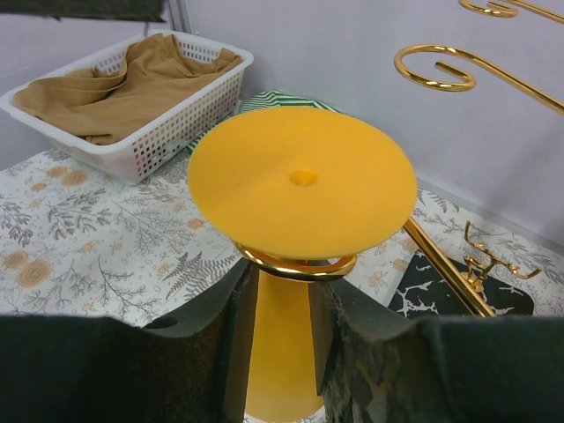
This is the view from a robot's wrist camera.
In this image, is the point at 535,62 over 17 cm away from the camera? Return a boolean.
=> true
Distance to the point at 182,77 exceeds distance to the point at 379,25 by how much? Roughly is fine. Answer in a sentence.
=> The depth gap between the point at 379,25 and the farther point at 182,77 is 20 cm.
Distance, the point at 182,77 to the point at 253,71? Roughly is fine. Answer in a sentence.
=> Taking depth into account, the point at 182,77 and the point at 253,71 are 14 cm apart.
